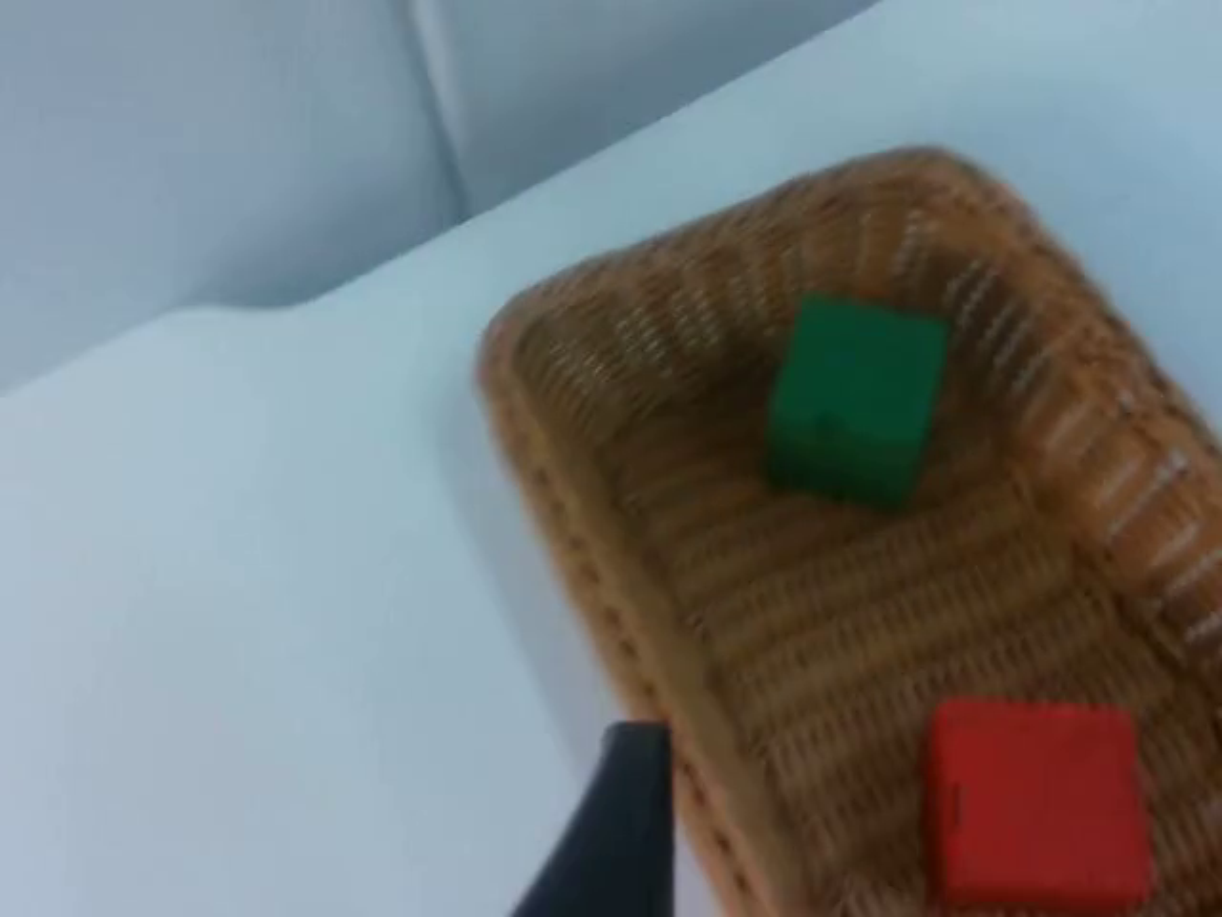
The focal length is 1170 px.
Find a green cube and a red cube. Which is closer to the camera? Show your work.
Green cube: at (854, 396), depth ≈ 36.5 cm
Red cube: at (1037, 810), depth ≈ 30.4 cm
Compare the depths: 30.4 < 36.5
Answer: red cube
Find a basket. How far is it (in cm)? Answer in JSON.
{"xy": [795, 629], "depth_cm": 38.7}
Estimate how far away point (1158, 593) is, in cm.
37.3
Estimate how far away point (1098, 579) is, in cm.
38.9
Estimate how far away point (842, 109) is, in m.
0.504
